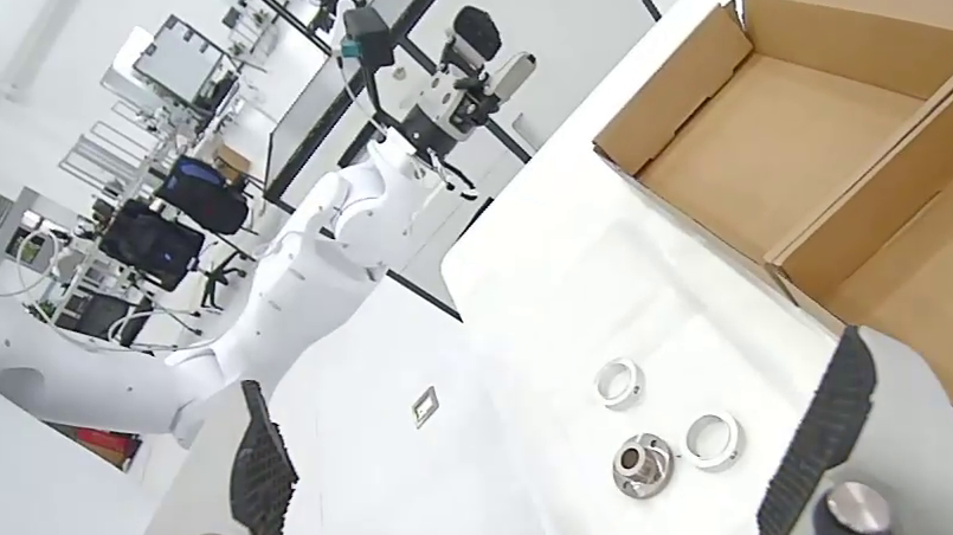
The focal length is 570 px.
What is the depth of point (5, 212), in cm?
497.1
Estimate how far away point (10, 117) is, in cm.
498.7
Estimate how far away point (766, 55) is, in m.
0.623
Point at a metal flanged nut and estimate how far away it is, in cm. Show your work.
Position in the image: (713, 442)
Endpoints: (691, 464), (736, 419)
Size in pixels = √((736 − 691)² + (464 − 419)²) = 64 px
Real size ≈ 5.0 cm
Depth = focal length × real size / size in pixels = 570 × 5.0 / 64 = 44.5 cm
